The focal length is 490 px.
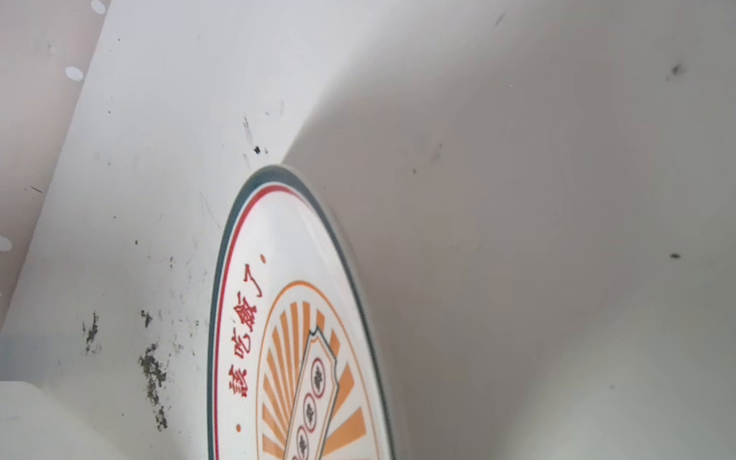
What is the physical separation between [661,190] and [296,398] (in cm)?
12.3

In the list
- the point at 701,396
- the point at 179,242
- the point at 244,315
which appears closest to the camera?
the point at 701,396

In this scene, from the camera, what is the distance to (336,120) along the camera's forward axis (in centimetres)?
20.4

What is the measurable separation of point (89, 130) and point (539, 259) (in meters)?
0.350

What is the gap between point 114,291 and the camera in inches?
12.96

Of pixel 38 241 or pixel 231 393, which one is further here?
pixel 38 241

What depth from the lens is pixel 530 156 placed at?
0.144 metres

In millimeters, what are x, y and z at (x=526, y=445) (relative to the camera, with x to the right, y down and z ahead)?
(46, 59, 133)

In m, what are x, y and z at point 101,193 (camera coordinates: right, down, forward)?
(-0.176, -0.020, 0.356)

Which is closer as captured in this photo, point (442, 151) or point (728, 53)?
point (728, 53)

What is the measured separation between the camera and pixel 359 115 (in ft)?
0.641

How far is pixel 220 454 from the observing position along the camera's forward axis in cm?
20.7

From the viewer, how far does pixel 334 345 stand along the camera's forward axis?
0.142 meters

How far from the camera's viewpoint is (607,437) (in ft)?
0.387

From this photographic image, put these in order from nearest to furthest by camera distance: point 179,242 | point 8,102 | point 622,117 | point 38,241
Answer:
point 622,117 < point 179,242 < point 8,102 < point 38,241

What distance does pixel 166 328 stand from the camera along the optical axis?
0.915 ft

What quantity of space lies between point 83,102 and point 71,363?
0.579 ft

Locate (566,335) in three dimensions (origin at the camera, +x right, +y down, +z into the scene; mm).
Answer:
(56, 28, 129)

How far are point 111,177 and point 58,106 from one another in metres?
0.106

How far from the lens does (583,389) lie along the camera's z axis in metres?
0.124

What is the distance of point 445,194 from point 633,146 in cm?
5.9

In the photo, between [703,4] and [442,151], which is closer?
[703,4]

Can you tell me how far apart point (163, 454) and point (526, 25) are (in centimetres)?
26.1
